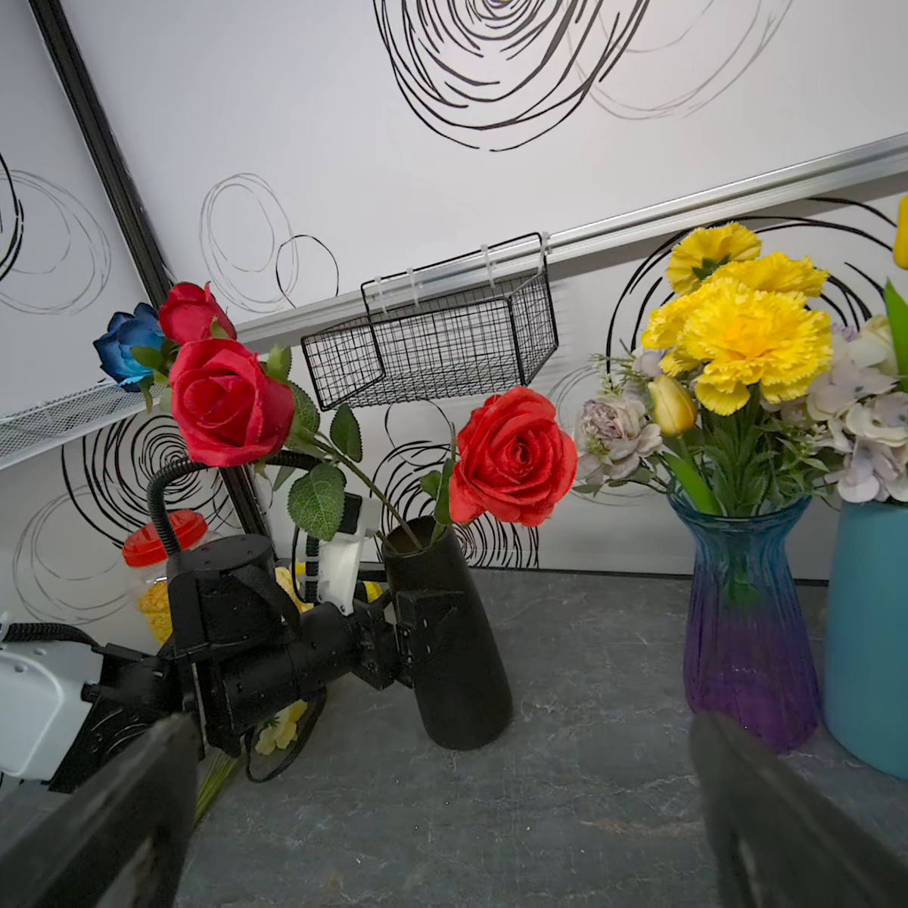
Prompt: Is the plain teal vase within a radius of 99 centimetres around the gripper fingertips?
A. Yes
B. No
Response: A

Prompt: Is the blue rose within a radius of 74 centimetres around the gripper fingertips?
A. No
B. Yes
Response: B

